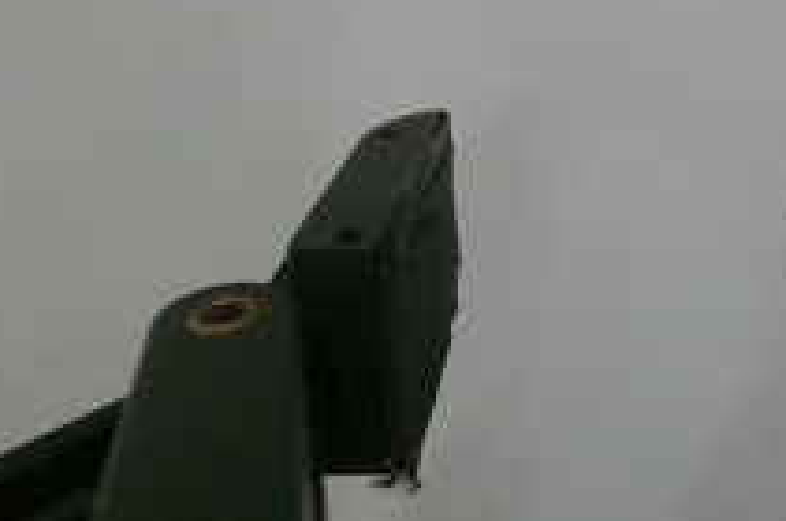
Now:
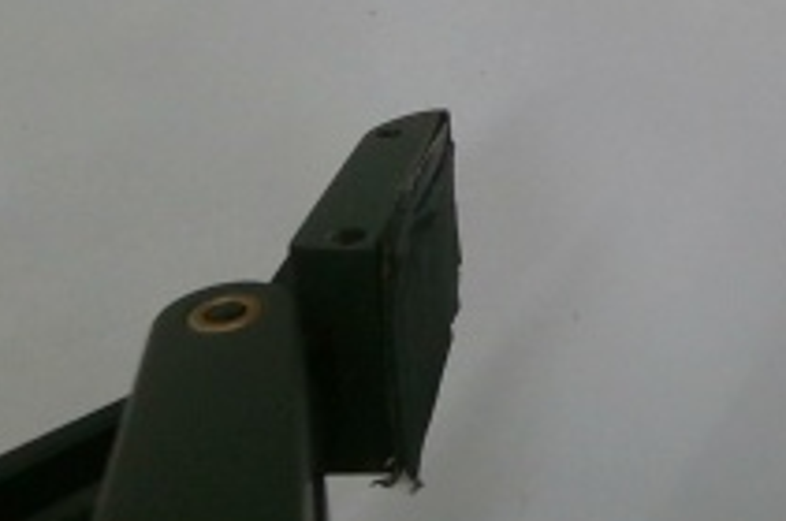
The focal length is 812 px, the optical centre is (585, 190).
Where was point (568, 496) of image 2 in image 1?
[532, 492]
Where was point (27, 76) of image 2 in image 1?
[5, 109]
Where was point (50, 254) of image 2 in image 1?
[35, 281]
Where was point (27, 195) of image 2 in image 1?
[11, 225]
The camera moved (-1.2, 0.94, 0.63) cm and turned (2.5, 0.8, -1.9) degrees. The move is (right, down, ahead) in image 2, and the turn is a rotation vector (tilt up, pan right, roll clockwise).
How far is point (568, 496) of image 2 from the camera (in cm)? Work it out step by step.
In image 1: (532, 492)
Lens distortion: small
Without the rotation = (532, 492) rotated by (-2.5, -0.8, 1.9) degrees = (509, 531)
Parallax in x = 509 - 568 = -59 px
Pixels from centre = 509 - 585 = -76 px
Depth = (focal length × move right - pixels from centre × move ahead) / parallax = (812 × (-1.2) - (-76) × 0.63) / (-59) = (-974.4 - (-47.88)) / (-59) = -926.52 / (-59) = 15.7 cm
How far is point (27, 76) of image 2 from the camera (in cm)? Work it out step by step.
In image 1: (5, 109)
Lens distortion: small
Without the rotation = (5, 109) rotated by (-2.5, -0.8, 1.9) degrees = (-8, 125)
Parallax in y = 125 - 76 = 49 px
Pixels from centre = 125 - 190 = -65 px
Depth = (focal length × move down - pixels from centre × move ahead) / parallax = (812 × 0.94 - (-65) × 0.63) / 49 = (763.28 - (-40.95)) / 49 = 804.23 / 49 = 16.4 cm
